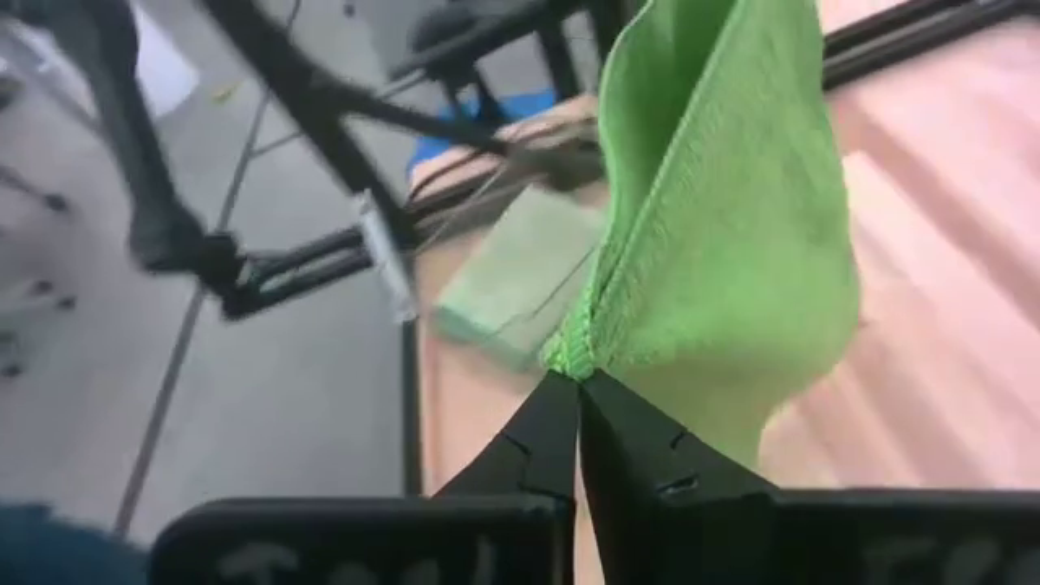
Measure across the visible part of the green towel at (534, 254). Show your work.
True size ≈ 17.9 cm
Edges: (479, 345), (569, 198)
Apparent size = sqrt((569 - 479)^2 + (345 - 198)^2) = 172 px
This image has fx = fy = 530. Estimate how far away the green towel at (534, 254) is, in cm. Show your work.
Depth = focal length * true size / apparent size = 530 * 17.9 / 172 = 55.2 cm
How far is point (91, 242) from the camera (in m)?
2.86
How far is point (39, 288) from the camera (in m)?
2.67
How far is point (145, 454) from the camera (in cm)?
177.0
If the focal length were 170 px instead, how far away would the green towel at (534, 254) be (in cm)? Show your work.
Depth = focal length * true size / apparent size = 170 * 17.9 / 172 = 17.7 cm
